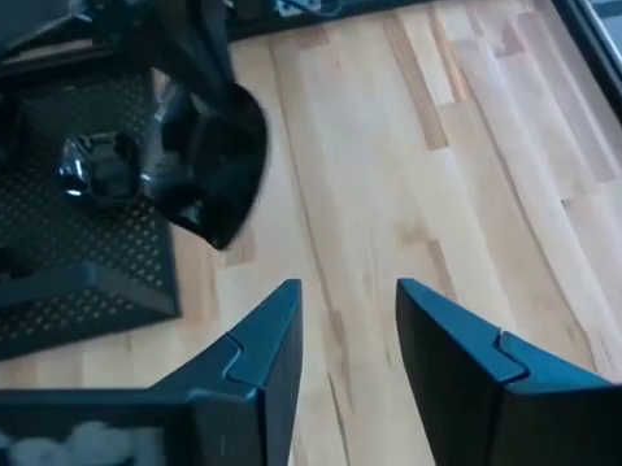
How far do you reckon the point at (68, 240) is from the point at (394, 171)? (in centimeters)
roughly 34.4 centimeters
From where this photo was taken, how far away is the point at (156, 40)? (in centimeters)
roughly 21.3 centimeters
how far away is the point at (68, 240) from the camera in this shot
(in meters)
roughly 0.438 meters
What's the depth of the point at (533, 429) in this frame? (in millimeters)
roughly 54 millimeters
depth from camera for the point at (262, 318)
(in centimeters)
roughly 8.3 centimeters
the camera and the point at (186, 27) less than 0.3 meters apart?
yes
